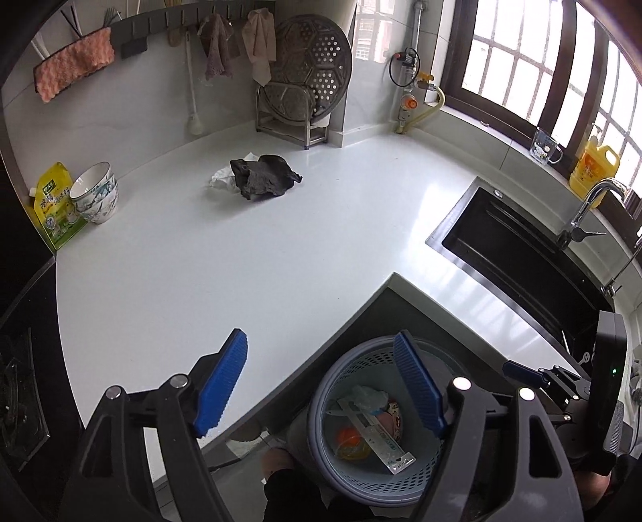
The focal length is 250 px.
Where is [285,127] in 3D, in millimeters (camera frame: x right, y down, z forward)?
(-101, -404, 615)

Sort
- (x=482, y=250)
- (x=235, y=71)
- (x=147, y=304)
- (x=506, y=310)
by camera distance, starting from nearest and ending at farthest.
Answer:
(x=147, y=304)
(x=506, y=310)
(x=235, y=71)
(x=482, y=250)

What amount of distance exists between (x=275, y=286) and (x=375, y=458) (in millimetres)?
440

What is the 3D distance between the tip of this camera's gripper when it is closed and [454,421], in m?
0.085

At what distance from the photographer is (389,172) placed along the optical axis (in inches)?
20.76

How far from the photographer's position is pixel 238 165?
404mm

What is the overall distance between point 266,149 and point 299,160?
109 mm

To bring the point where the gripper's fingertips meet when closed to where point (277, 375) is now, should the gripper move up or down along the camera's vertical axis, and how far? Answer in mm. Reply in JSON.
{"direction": "down", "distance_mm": 78}

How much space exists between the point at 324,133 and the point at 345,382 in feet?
1.951

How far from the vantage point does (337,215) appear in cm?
41.2

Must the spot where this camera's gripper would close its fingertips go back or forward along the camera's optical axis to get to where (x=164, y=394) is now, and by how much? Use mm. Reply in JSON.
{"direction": "back", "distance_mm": 68}

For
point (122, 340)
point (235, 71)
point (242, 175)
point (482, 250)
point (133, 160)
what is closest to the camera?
point (122, 340)

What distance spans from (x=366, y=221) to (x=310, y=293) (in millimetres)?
173

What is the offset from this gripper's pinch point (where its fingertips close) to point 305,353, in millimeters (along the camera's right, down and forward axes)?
(-16, 59, 131)

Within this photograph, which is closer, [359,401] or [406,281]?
[406,281]

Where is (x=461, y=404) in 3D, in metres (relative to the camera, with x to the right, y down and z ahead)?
(0.046, 0.044, 0.061)

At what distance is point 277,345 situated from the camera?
0.867 ft

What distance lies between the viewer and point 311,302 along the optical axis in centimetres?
30.4

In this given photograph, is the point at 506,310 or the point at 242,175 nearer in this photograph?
the point at 506,310

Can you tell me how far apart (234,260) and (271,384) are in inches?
7.12

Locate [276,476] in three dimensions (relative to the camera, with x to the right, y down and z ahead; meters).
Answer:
(-0.157, 0.735, 0.629)

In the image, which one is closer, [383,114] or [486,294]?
[486,294]

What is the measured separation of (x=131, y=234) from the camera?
14.00 inches

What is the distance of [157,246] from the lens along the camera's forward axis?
1.120 ft

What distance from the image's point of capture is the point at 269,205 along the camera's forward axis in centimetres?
41.8

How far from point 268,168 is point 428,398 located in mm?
481

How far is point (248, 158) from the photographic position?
0.501 metres
